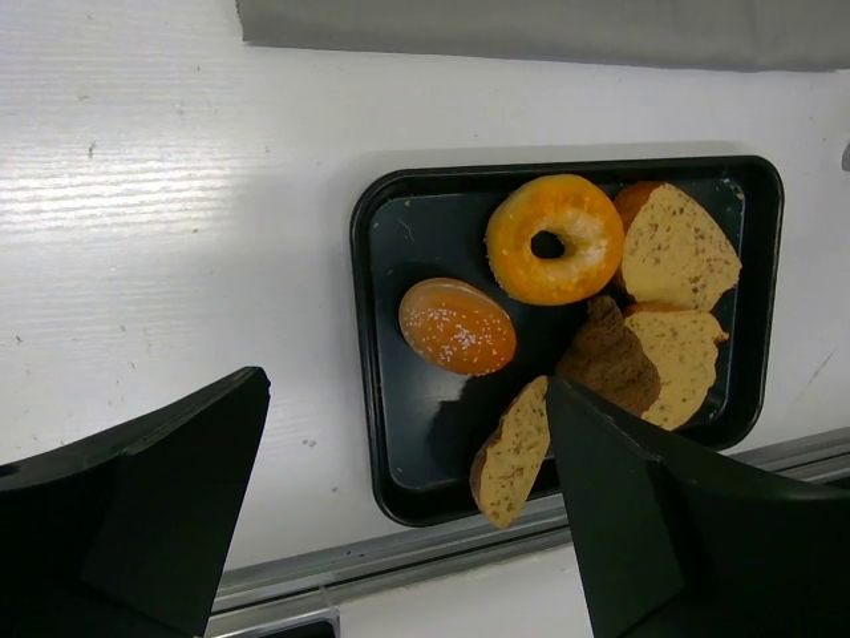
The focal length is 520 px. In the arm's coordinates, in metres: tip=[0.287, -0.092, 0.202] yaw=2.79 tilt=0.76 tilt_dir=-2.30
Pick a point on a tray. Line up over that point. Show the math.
Tray: pixel (371, 334)
Going straight down, the gripper lands at: (316, 297)
Error right in the picture ~ 0.032 m
Error up in the picture ~ -0.023 m
Picture right, in the arm's axes = (cos(yaw), sin(yaw)) = (cos(2.79), sin(2.79)) = (-0.939, 0.344)
Picture up, in the arm's axes = (-sin(yaw), cos(yaw)) = (-0.344, -0.939)
Move = error right * picture right + error up * picture up = 0.032 * (-0.939, 0.344) + (-0.023) * (-0.344, -0.939) = (-0.022, 0.033) m
New position = tip + move = (0.287, -0.092) + (-0.022, 0.033) = (0.265, -0.059) m
Length of the move = sqrt((-0.022)**2 + 0.033**2) = 0.040 m
Already lined up (within 0.02 m)? 0.040 >= 0.02, so no
